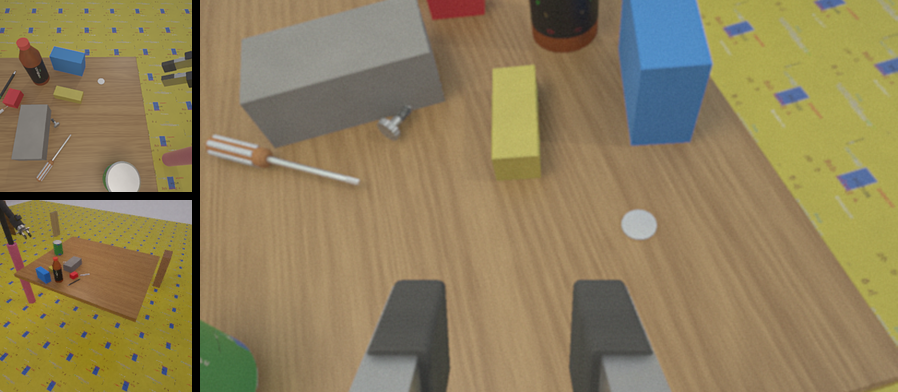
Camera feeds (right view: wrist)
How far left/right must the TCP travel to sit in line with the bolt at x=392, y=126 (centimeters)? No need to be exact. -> 9 centimeters left, more or less.
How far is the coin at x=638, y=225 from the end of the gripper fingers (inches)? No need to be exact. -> 10 inches.
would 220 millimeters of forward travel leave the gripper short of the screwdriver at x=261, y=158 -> Yes.
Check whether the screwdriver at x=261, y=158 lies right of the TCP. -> No.
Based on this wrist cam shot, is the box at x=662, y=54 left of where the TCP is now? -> No.
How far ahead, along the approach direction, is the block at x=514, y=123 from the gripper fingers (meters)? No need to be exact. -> 0.27 meters ahead.
